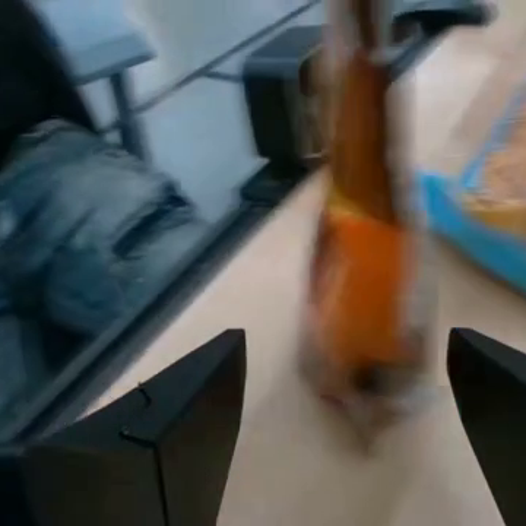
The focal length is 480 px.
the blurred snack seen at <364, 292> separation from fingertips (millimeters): 31
